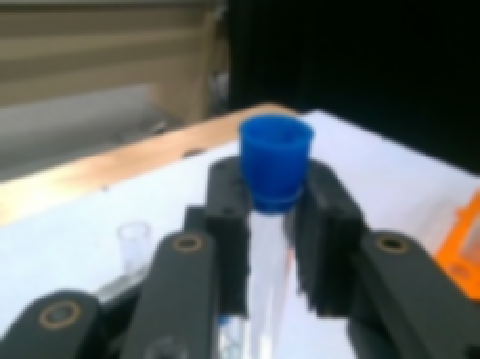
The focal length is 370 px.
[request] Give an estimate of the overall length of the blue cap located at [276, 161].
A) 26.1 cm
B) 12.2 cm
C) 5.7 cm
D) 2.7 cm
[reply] D
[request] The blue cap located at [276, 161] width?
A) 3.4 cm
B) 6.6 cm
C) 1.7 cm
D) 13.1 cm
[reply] C
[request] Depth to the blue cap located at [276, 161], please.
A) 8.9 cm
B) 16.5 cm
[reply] A
